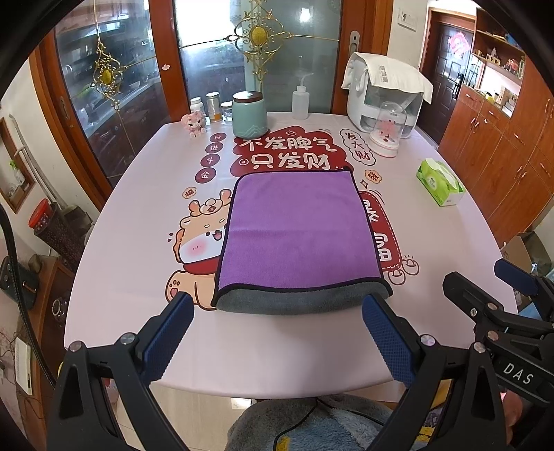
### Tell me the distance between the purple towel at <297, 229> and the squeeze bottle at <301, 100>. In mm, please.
525 millimetres

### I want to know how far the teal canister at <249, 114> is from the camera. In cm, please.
53.9 centimetres

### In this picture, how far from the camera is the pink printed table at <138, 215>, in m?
0.436 metres

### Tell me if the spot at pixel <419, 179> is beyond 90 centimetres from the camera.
no

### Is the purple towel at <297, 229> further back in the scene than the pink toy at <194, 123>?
no

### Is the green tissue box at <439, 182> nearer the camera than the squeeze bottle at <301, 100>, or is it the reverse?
the green tissue box

